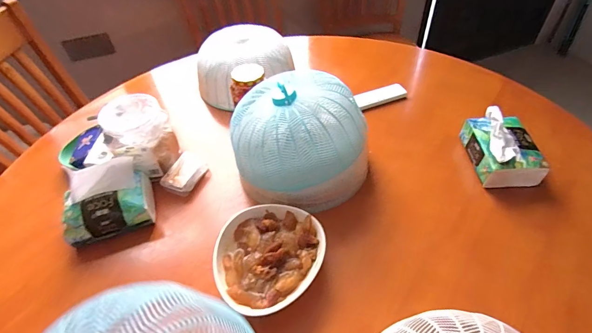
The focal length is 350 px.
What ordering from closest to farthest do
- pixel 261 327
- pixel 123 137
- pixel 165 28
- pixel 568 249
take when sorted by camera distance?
pixel 261 327
pixel 568 249
pixel 123 137
pixel 165 28

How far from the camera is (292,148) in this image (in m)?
0.54

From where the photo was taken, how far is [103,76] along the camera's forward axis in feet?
5.14

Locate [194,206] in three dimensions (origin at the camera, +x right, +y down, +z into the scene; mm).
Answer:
(-187, 74, 638)

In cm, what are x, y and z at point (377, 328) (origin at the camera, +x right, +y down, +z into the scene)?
(11.0, 21.8, 46.9)

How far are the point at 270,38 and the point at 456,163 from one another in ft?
1.76

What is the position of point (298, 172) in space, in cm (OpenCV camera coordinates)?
(0.3, 1.0, 55.0)

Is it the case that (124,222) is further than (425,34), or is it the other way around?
(425,34)

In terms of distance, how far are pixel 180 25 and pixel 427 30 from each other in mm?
1293

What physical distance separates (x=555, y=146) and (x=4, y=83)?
1.35 meters

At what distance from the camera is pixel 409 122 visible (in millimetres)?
754

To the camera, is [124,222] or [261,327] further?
[124,222]

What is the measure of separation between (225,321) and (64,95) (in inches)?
44.90

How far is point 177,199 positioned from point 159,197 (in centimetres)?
3.5

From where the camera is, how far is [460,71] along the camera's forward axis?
2.817 ft

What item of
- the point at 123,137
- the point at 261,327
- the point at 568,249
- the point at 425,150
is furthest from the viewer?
the point at 425,150

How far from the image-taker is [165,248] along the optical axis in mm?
580

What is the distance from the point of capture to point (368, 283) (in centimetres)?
51.8

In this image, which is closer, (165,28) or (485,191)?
(485,191)

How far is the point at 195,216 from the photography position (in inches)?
24.64

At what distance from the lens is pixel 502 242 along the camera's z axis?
1.788ft

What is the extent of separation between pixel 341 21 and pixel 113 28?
1.08 metres

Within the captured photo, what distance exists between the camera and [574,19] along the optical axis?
200.4 cm
